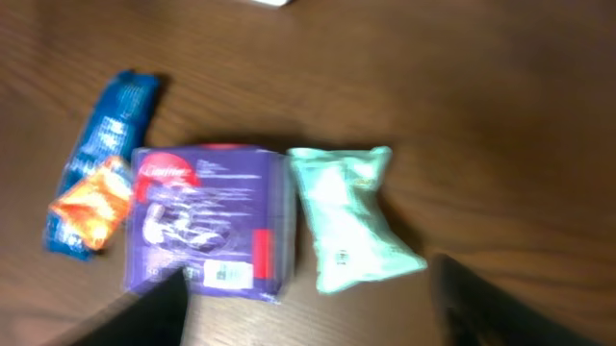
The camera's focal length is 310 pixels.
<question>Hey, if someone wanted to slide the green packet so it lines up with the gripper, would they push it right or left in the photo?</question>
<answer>left</answer>
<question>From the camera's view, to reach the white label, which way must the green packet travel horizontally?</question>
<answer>left</answer>
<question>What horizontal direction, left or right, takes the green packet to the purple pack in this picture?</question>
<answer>left</answer>
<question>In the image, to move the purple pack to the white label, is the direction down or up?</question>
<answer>down</answer>
